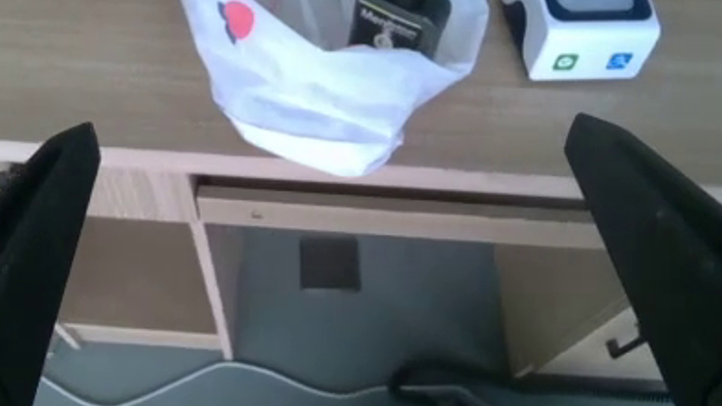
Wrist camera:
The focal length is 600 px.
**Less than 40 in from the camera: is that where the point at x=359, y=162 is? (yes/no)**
yes

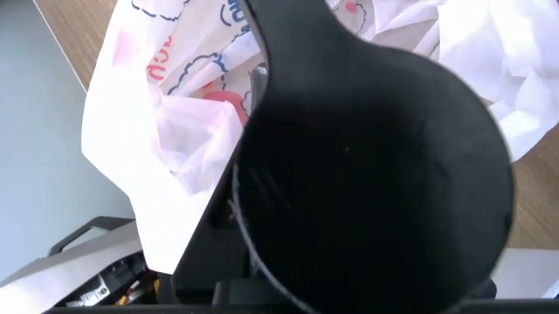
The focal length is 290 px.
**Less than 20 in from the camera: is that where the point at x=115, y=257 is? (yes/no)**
no

